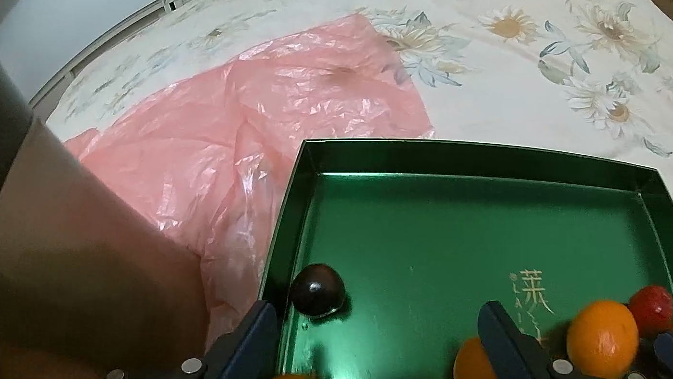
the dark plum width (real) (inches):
1.1
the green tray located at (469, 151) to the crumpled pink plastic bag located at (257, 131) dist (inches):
6.2
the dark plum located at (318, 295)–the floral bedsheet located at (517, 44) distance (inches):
15.8
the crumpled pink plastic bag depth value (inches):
8.3
